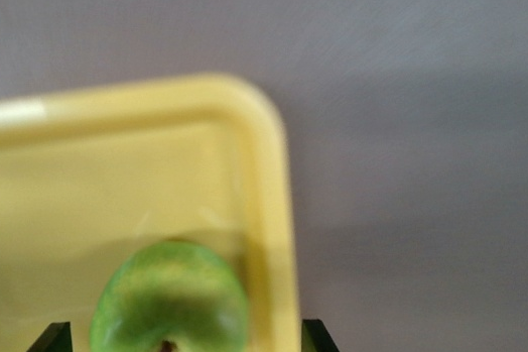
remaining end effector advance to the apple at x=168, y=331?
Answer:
0.6 in
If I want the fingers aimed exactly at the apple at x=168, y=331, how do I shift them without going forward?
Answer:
left by 0.4 in, down by 0.4 in
